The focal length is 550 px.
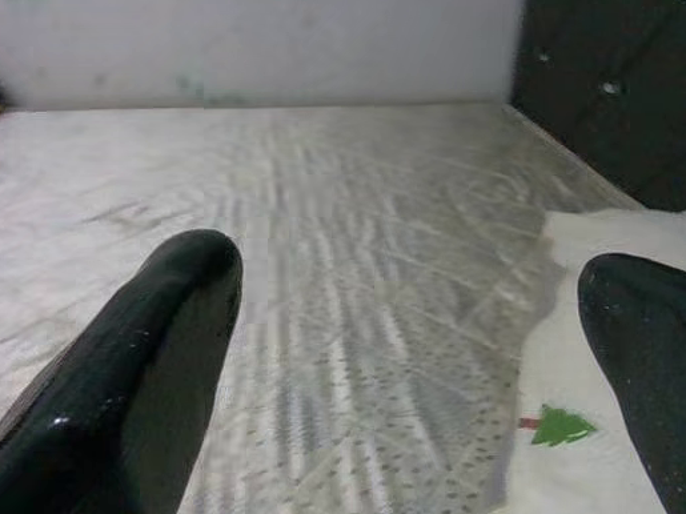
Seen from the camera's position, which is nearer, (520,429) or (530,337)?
(520,429)

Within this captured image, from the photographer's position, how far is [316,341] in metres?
0.633

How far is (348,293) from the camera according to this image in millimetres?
709

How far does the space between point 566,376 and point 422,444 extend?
0.159 metres

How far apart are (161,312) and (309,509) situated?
1.437 feet

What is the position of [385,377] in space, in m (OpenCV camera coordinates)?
(0.046, 0.130, 0.588)

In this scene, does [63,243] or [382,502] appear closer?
[382,502]

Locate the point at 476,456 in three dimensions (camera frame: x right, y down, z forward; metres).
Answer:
(0.125, 0.186, 0.506)

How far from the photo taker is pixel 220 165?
1.030 m

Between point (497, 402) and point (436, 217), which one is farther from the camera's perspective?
point (436, 217)

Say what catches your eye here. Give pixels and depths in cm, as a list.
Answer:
- small green tree motif (556, 426): 39.1 cm

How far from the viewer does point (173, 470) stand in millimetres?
80

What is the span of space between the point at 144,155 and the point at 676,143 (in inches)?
37.17

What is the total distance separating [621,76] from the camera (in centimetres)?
93.7

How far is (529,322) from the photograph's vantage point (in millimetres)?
670

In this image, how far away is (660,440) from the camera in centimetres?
7.6

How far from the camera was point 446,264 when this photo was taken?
2.530 ft

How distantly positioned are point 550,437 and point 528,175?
729mm
